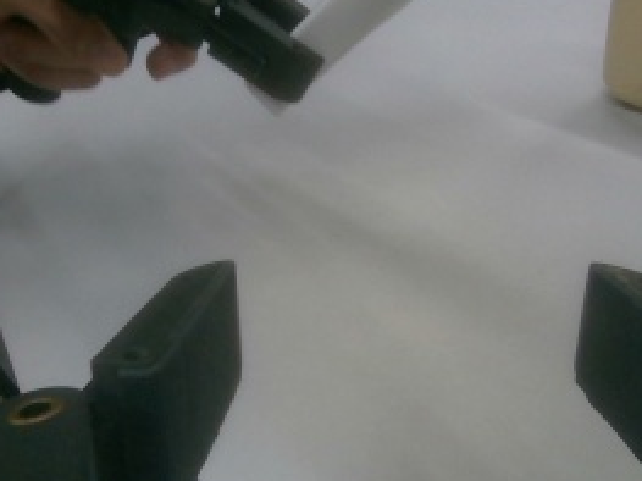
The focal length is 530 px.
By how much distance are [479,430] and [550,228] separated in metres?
0.100

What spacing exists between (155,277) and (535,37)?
0.942ft

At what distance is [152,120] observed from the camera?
364 mm

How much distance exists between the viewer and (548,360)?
0.582 ft

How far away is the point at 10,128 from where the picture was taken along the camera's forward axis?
1.293ft

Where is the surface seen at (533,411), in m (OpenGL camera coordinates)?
(0.069, -0.056, -0.165)

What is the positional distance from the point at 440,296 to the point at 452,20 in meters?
0.268

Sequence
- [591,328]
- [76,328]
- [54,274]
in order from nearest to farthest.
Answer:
[591,328] < [76,328] < [54,274]

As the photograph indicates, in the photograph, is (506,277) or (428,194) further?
(428,194)

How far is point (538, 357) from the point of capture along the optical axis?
0.179 metres

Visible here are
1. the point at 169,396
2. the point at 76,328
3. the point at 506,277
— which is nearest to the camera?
the point at 169,396

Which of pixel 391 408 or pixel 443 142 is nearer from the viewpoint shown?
pixel 391 408

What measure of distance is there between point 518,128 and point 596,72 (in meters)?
0.073

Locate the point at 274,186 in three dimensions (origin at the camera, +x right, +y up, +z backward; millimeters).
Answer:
(-24, 28, -284)

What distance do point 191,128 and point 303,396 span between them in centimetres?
21.8

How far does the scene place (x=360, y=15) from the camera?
0.191 m

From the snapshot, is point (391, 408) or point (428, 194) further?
point (428, 194)

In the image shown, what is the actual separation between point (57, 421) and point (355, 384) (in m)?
0.134

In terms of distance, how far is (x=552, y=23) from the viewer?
0.362 metres

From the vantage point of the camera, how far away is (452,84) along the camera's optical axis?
326mm

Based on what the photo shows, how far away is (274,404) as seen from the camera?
0.188 metres

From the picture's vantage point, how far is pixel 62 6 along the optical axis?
8.12 inches

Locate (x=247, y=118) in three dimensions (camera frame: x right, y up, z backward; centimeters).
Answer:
(-4.6, 7.7, -34.3)
